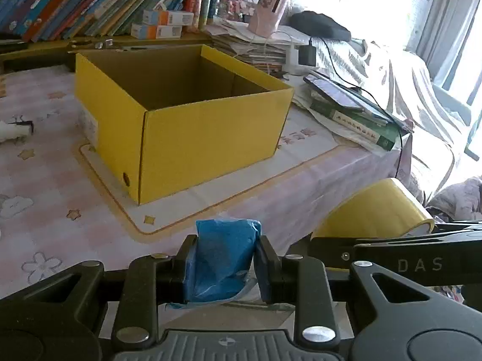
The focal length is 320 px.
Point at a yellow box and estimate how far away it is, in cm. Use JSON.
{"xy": [190, 128], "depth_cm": 32.7}
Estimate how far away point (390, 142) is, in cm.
61.3
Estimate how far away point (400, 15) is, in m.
2.288
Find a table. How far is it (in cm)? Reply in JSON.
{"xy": [38, 225], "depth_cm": 28.3}
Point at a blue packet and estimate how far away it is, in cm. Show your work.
Position in the image: (223, 259)
Edges: (206, 303), (232, 219)
Size in pixels = √((232 − 206)² + (303 − 219)²) = 88 px
Physical size ≈ 4.0 cm
Depth = focal length × physical size / size in pixels = 320 × 4.0 / 88 = 14.5 cm
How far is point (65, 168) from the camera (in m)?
0.365
